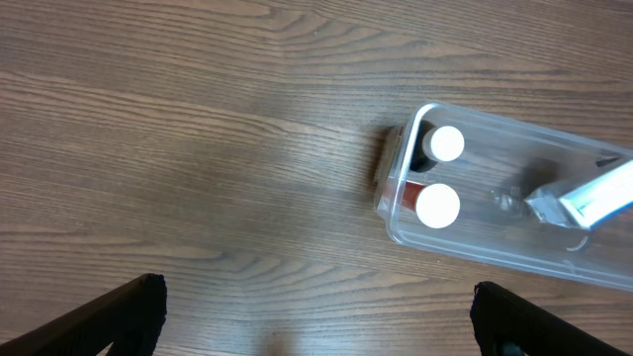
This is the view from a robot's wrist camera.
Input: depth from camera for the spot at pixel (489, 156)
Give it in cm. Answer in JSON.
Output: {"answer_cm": 39.5}
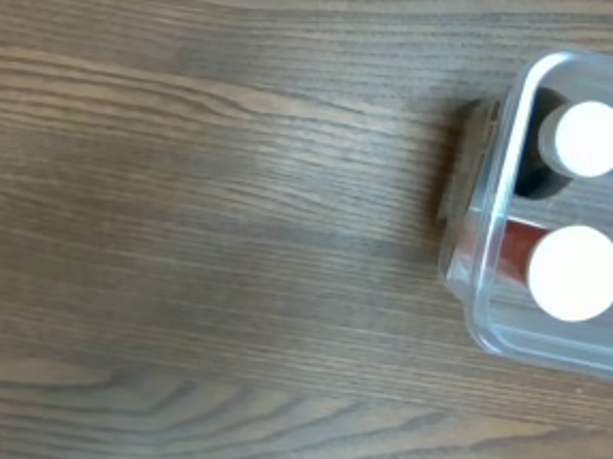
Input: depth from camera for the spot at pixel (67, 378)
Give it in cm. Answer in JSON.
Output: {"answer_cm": 37.6}
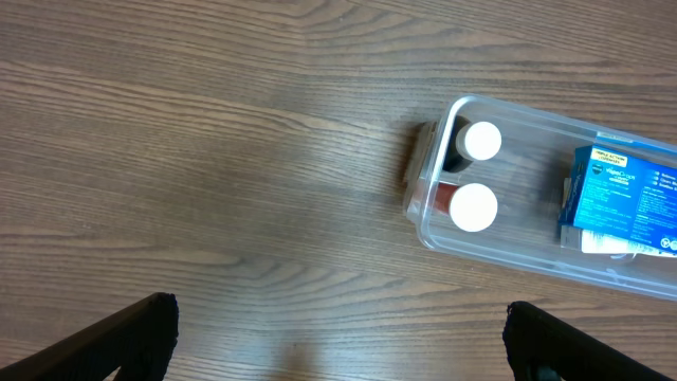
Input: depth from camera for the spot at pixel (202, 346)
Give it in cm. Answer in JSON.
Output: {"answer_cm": 37.5}
